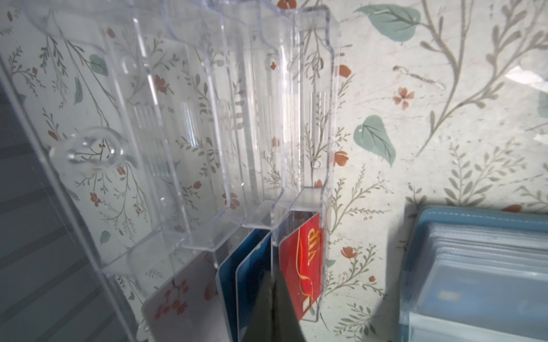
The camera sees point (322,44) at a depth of 116 mm.
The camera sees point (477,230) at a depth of 113 mm.
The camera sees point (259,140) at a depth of 149 mm.
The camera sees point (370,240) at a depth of 151 mm.
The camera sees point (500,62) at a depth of 97 mm.
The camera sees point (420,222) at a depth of 127 mm.
